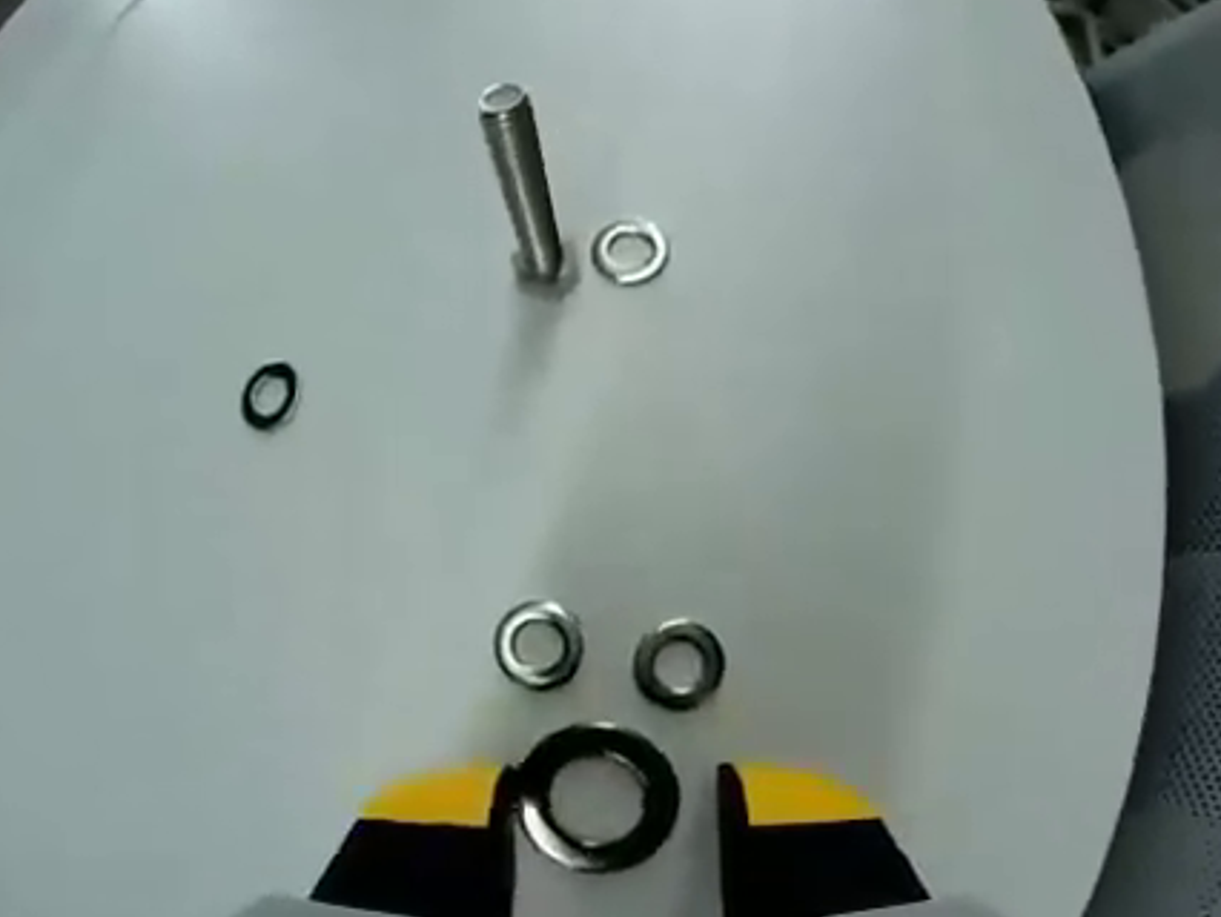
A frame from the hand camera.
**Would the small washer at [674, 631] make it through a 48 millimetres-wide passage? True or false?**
true

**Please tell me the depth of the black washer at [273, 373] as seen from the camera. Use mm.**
It's 142 millimetres away.

